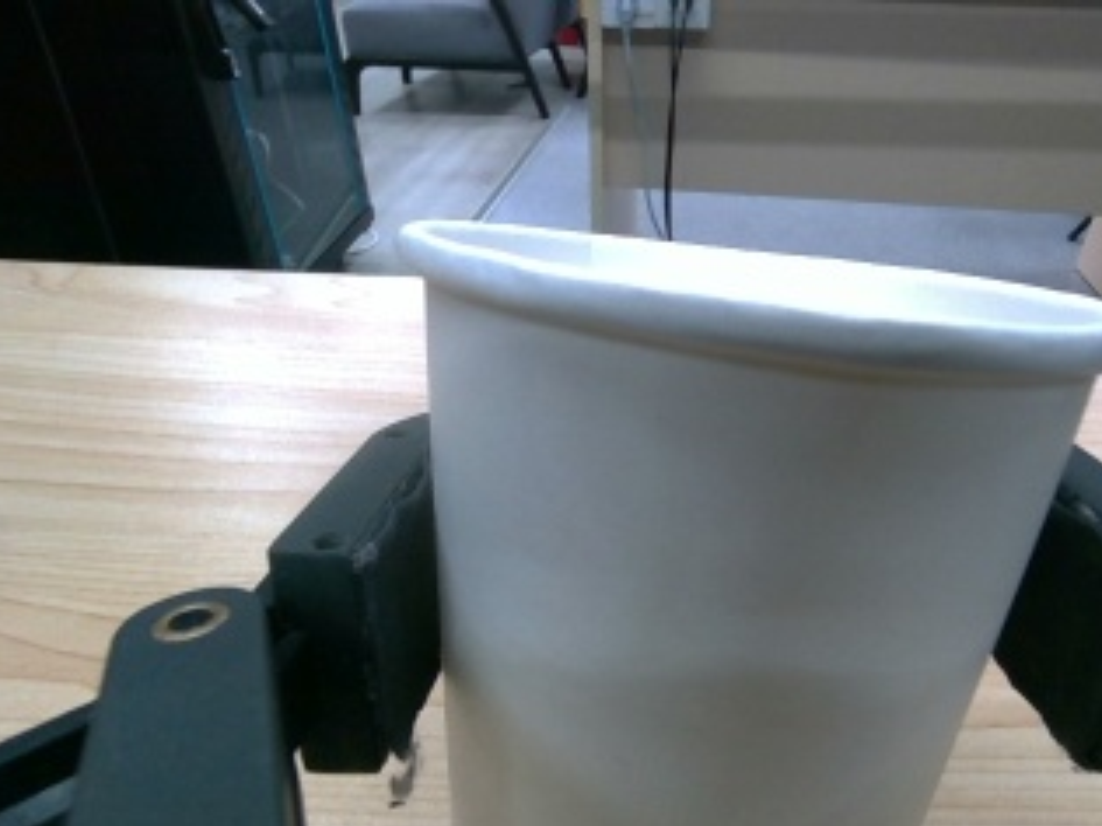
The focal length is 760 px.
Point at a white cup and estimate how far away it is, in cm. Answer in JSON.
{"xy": [753, 435], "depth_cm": 5.4}
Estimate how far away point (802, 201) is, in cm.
231.1
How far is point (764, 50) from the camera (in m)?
1.23
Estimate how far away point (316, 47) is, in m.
1.66
